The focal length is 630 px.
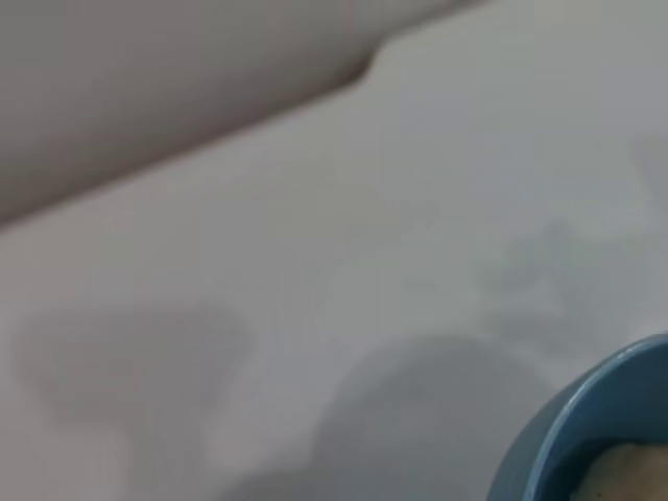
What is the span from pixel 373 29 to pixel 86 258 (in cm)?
23.3

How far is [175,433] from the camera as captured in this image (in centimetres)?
29.4

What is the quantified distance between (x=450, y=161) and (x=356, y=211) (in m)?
0.07

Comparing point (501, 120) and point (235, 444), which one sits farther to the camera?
point (501, 120)

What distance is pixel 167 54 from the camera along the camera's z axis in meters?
0.34

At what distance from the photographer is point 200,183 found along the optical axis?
36.6 centimetres

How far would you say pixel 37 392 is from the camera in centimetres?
29.7

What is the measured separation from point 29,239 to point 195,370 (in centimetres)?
11.5

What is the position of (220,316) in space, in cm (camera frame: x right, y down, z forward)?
(-5.4, 3.3, 32.5)

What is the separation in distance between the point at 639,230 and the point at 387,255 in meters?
0.15

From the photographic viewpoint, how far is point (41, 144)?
346 mm

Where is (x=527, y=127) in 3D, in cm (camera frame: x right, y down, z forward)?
(12.6, -7.9, 40.3)

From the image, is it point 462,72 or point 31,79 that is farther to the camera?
point 462,72

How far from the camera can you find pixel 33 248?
33.4cm

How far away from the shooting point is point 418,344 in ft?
1.08

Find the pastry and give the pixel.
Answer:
(631,475)

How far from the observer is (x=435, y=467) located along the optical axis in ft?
0.99
